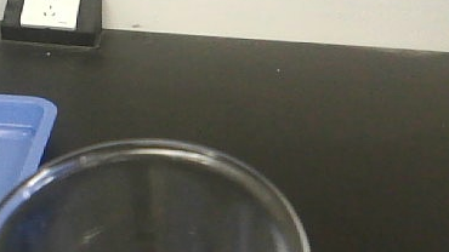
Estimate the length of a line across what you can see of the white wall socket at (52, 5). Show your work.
Real span ~ 8.6 cm
Opposite edges: (23, 3), (78, 7)
Span in pixels = sqrt((78 - 23)**2 + (7 - 3)**2) = 55 px
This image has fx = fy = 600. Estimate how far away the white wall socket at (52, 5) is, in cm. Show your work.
Depth = focal length * real span / span in pixels = 600 * 8.6 / 55 = 93.8 cm
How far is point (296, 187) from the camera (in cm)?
63.7
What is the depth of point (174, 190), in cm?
12.5
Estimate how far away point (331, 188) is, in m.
0.639
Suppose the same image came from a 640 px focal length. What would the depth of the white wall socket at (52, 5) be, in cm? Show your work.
Depth = focal length * real span / span in pixels = 640 * 8.6 / 55 = 100.1 cm
